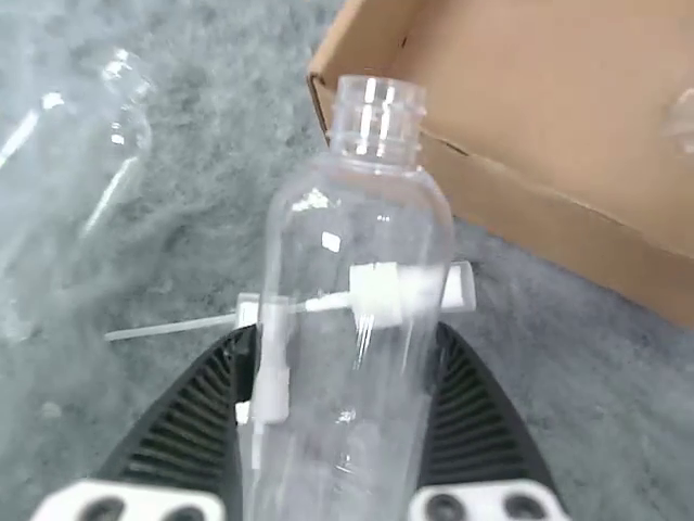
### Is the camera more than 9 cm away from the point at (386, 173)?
Yes

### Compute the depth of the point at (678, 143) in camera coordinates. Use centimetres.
18.3 cm

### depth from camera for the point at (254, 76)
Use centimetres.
20.4 cm

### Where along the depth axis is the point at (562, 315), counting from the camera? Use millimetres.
172 mm

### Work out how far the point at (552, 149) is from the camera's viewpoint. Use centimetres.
19.2 cm

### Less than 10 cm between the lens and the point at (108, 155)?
No

